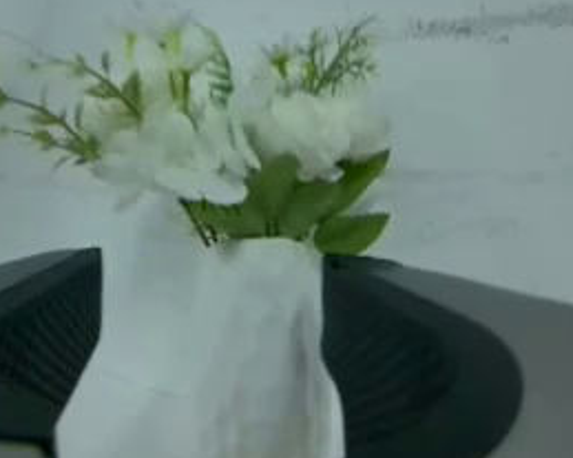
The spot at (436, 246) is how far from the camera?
254 mm

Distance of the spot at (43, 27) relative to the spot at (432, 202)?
428 mm

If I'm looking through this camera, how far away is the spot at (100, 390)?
370 mm

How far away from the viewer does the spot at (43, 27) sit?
264 mm

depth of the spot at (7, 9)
268 mm

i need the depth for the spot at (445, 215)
246 mm

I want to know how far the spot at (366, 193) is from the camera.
252 mm

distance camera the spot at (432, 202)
245 mm

